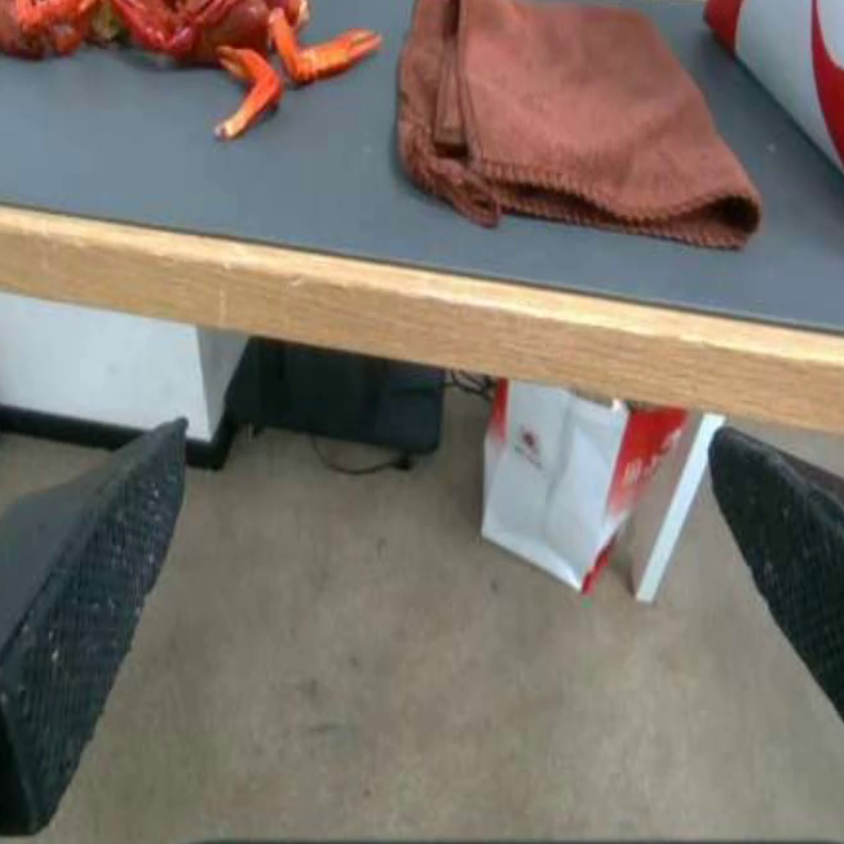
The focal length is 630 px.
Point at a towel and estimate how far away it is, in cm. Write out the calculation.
Position in the image: (557, 114)
Opposite edges: (398, 92), (713, 122)
Apparent size = √((713 - 398)² + (122 - 92)²) = 316 px
Physical size ≈ 14.4 cm
Depth = focal length · physical size / apparent size = 630 · 14.4 / 316 = 28.7 cm
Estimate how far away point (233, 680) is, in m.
0.927
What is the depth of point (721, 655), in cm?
100.0
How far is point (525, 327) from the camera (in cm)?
20.8
